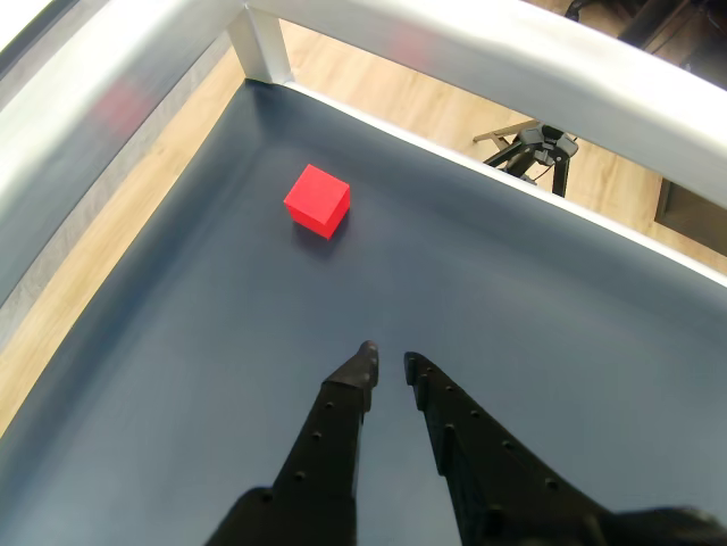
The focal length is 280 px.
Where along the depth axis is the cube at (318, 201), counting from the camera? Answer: 17.5 cm from the camera.
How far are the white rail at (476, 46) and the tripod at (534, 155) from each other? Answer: Roughly 42.6 cm in a straight line.
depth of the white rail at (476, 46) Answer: Estimated at 12.6 cm.
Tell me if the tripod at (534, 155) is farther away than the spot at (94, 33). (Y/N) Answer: Y.
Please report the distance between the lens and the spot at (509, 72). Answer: Looks like 13.0 cm.
